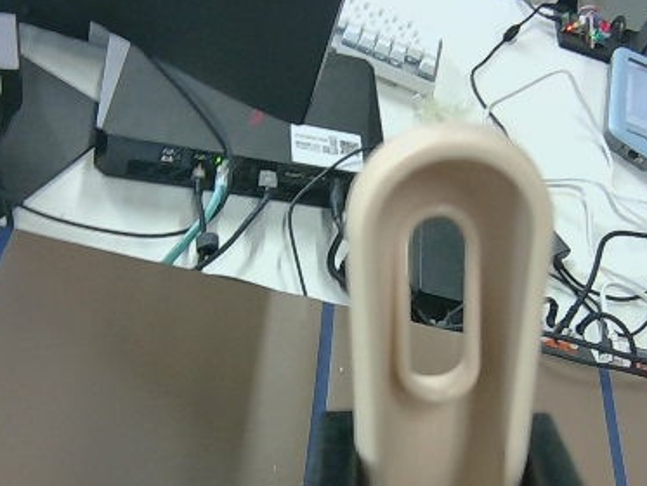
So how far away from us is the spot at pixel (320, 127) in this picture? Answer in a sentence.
The camera's distance to the spot at pixel (320, 127) comes out to 37.1 in.
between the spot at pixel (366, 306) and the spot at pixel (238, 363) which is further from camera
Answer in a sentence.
Of the spot at pixel (366, 306) and the spot at pixel (238, 363), the more remote from the camera is the spot at pixel (238, 363).
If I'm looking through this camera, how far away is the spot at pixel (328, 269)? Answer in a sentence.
The depth of the spot at pixel (328, 269) is 34.1 in.
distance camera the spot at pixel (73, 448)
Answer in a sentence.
The spot at pixel (73, 448) appears at a camera distance of 20.5 in.
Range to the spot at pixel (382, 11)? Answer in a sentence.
The scene depth at the spot at pixel (382, 11) is 50.3 in.
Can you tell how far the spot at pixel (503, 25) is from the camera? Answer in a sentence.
The distance from the camera to the spot at pixel (503, 25) is 57.2 in.
